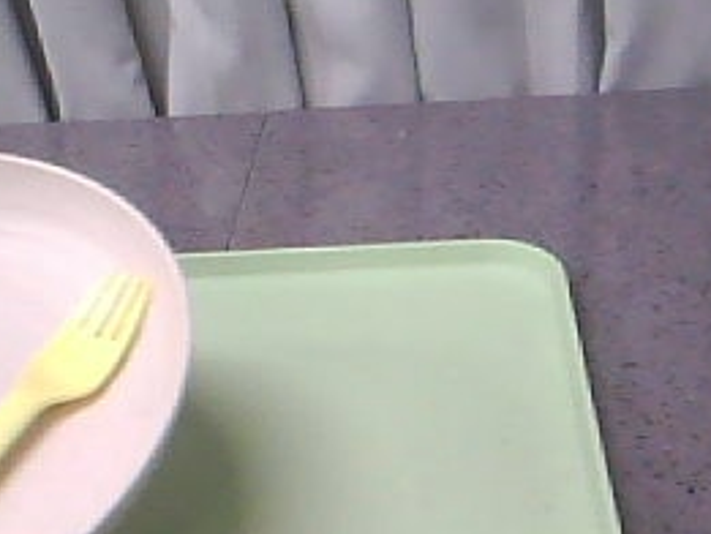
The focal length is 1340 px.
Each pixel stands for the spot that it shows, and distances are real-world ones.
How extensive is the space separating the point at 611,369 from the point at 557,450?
6.2 centimetres

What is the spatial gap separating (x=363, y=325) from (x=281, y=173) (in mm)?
180

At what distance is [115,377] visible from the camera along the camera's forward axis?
41.9 centimetres

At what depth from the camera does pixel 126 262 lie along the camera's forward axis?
45.3cm

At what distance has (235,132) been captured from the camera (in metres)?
0.774

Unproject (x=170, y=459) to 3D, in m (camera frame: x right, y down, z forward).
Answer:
(-0.068, 0.070, 0.488)

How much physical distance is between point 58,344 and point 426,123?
37.4 centimetres

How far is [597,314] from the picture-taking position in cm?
56.5

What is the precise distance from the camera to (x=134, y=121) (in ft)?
2.634

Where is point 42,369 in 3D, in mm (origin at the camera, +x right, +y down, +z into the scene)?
(-100, 33, 425)

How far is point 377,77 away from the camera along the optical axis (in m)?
0.790

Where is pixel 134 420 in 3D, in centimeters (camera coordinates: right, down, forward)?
(-6.5, 4.5, 39.4)

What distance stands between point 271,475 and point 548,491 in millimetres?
98

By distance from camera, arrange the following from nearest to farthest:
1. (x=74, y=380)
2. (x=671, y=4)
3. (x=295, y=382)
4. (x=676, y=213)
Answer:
(x=74, y=380) → (x=295, y=382) → (x=676, y=213) → (x=671, y=4)

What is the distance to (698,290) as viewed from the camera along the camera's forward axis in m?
0.577

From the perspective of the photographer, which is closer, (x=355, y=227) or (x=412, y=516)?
(x=412, y=516)

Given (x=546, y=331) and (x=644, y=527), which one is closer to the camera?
(x=644, y=527)

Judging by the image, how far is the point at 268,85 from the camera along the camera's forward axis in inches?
31.34

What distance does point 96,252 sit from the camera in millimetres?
465

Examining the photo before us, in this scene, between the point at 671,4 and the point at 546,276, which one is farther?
the point at 671,4

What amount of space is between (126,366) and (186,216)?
267mm

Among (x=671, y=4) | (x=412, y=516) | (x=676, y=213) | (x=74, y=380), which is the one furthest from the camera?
(x=671, y=4)

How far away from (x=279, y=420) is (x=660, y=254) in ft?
0.675
